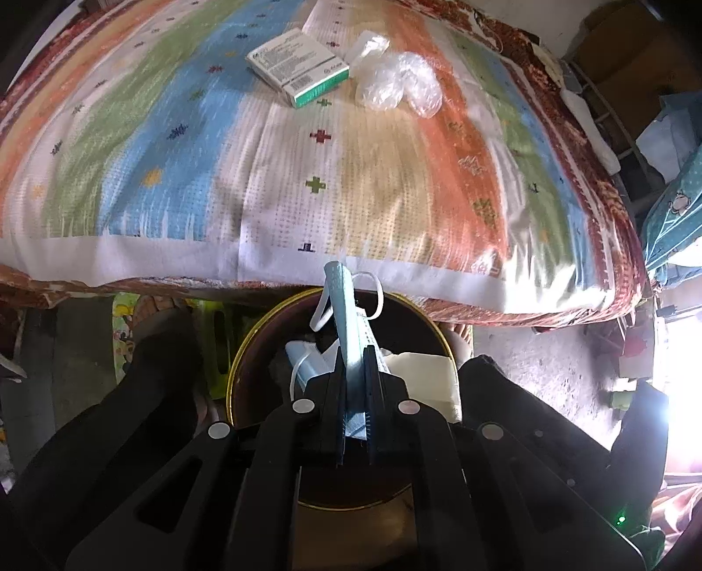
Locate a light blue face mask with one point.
(348, 316)
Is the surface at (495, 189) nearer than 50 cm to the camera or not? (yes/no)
yes
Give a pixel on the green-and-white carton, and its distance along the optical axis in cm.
(298, 68), 20 cm
